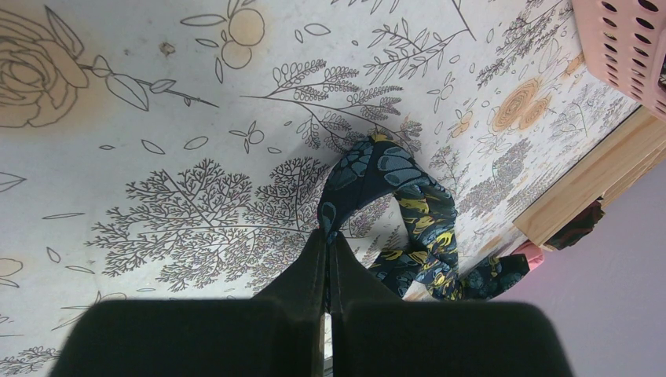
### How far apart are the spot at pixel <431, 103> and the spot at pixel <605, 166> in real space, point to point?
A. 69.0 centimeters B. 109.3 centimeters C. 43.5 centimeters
C

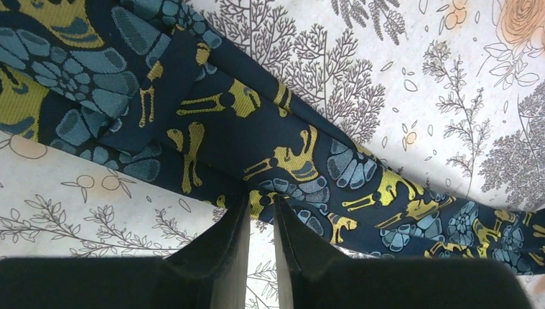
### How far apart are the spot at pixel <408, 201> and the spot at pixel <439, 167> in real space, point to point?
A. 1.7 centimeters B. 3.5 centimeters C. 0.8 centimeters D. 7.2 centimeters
B

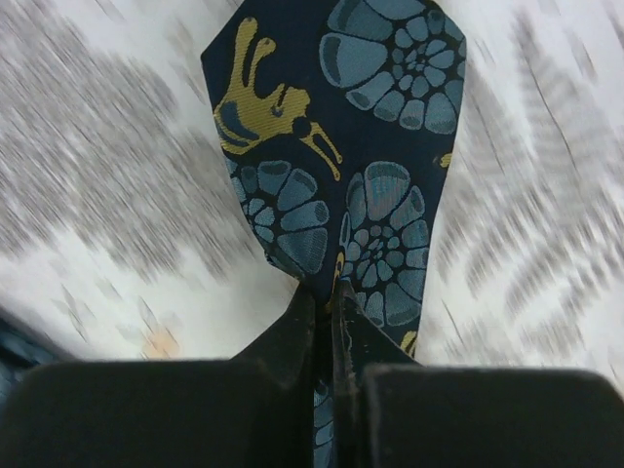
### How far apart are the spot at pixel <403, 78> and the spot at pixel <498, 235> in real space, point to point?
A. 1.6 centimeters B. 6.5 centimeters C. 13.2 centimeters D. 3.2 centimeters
B

